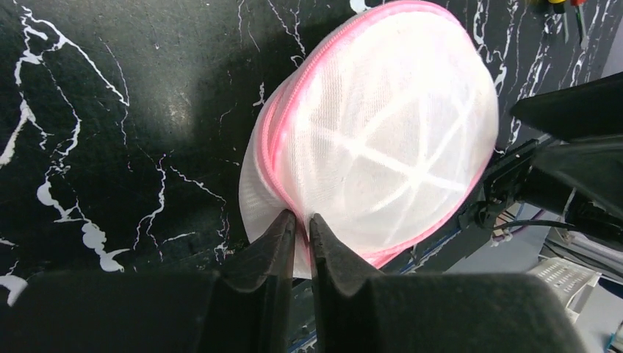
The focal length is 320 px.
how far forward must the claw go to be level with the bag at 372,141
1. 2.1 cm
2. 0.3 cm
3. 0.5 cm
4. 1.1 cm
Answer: 1
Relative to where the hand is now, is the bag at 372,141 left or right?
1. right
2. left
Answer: 1
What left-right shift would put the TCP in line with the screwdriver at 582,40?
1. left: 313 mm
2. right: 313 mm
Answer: 2
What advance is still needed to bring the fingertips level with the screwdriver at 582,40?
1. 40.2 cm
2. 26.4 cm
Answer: 2
